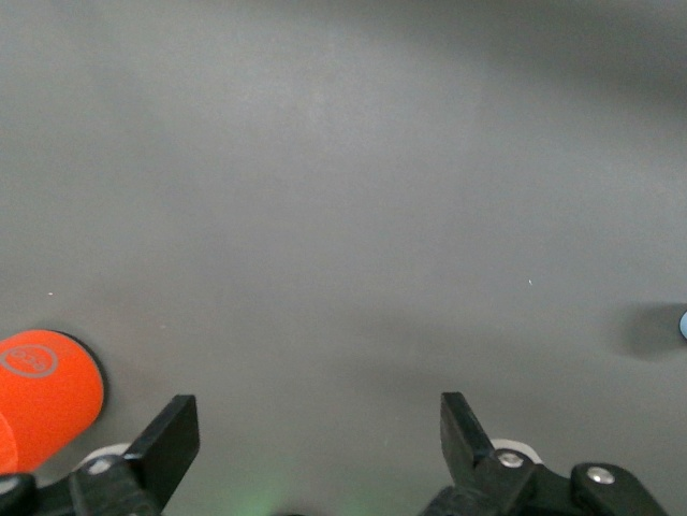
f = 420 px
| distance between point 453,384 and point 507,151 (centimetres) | 34.2 |
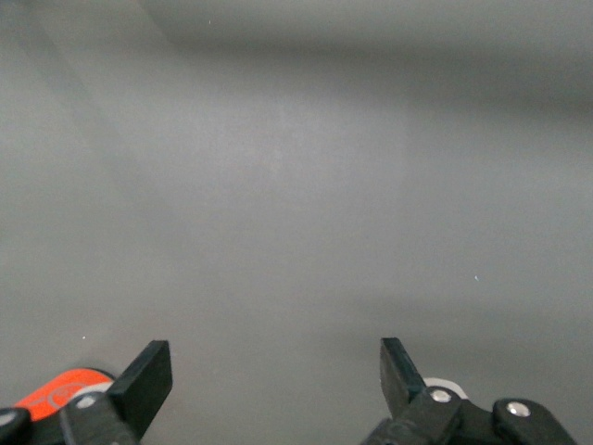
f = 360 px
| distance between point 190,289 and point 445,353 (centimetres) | 45.8 |
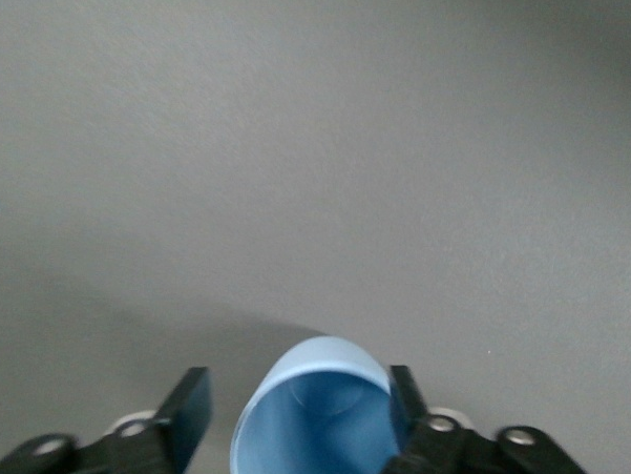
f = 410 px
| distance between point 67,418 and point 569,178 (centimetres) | 36.6 |
